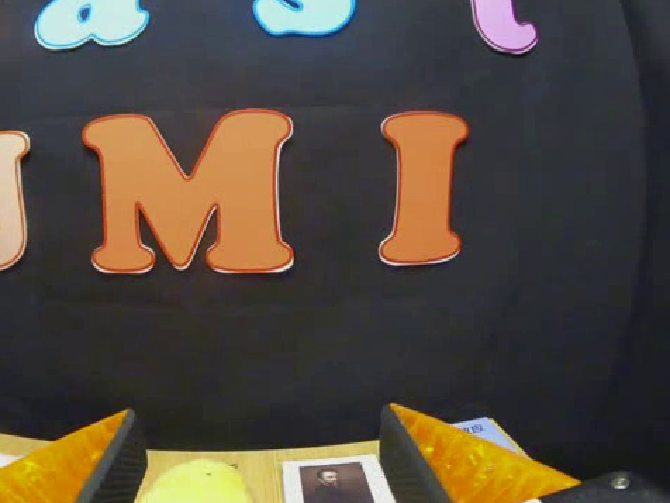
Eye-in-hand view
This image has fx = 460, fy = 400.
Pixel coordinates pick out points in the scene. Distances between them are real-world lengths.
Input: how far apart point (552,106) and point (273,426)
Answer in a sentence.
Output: In the real scene, point (552,106) and point (273,426) are separated by 88.6 centimeters, point to point.
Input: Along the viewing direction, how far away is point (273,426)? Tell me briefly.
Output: Along the camera's viewing axis, point (273,426) is 83.0 centimeters out.
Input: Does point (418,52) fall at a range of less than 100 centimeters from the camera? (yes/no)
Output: yes
